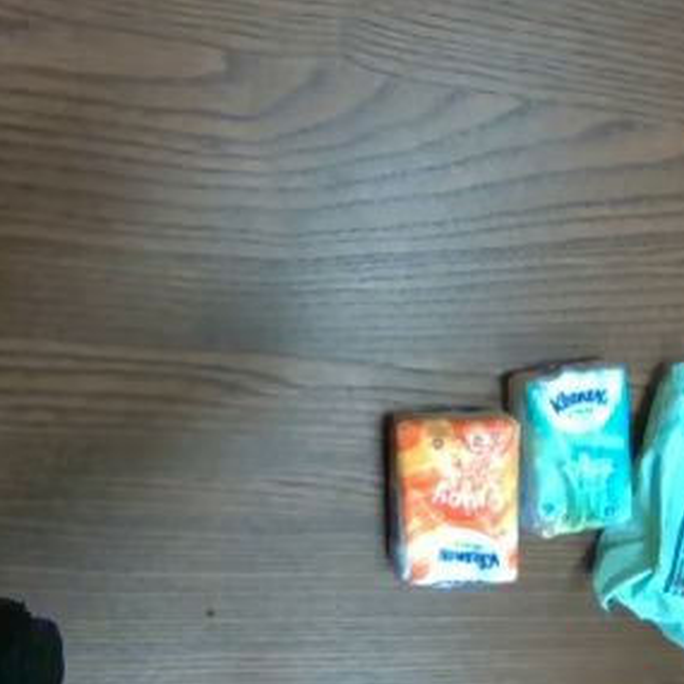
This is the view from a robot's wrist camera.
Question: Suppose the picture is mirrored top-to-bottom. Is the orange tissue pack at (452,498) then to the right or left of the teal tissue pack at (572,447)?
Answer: left

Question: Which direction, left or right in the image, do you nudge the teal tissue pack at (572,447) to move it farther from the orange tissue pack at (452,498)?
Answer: right

